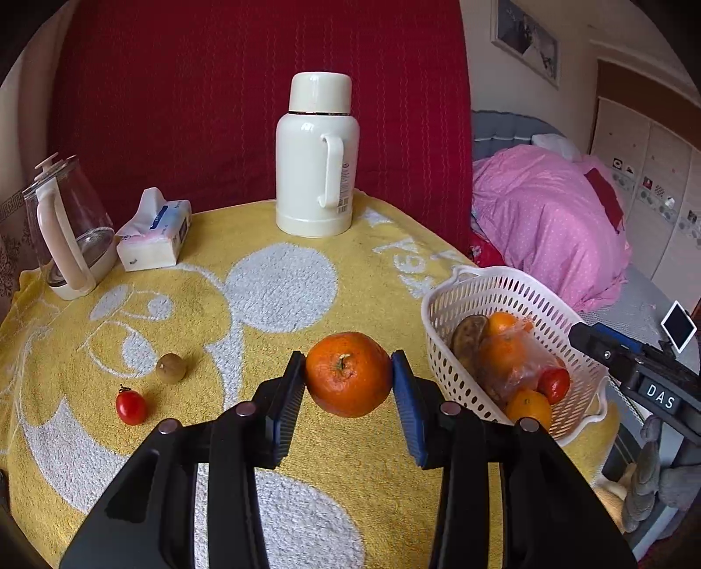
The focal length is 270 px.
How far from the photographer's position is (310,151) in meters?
0.31

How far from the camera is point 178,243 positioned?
0.32 metres

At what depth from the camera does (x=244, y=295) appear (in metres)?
0.28

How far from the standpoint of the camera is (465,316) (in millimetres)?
247

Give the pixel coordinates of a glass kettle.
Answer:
[66, 228]

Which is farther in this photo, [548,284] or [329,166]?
[548,284]

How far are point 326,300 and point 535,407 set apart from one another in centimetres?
22.5

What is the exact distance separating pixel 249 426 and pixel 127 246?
0.35m

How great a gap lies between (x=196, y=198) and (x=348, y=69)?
682 mm

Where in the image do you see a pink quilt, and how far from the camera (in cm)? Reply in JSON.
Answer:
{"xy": [548, 219], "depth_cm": 83.0}

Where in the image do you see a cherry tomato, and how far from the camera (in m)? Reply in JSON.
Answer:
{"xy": [130, 407], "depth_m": 0.143}

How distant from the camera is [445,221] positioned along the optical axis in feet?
3.64

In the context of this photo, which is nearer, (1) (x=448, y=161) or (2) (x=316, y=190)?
(2) (x=316, y=190)

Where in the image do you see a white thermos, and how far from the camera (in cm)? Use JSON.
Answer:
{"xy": [316, 158], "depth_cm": 31.8}

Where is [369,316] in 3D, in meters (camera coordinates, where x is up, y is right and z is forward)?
(-0.029, 0.022, 0.277)

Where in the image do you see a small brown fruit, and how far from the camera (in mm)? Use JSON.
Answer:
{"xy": [171, 369], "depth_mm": 182}

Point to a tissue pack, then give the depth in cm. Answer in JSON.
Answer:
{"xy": [154, 232], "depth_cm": 28.7}

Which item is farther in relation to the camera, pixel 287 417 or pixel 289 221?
pixel 289 221

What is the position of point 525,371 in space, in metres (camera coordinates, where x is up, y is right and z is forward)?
(-0.064, 0.137, 0.168)

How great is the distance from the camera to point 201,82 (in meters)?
0.56

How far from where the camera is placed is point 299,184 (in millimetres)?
347

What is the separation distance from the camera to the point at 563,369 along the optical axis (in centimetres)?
15.1

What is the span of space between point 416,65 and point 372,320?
108.1 centimetres
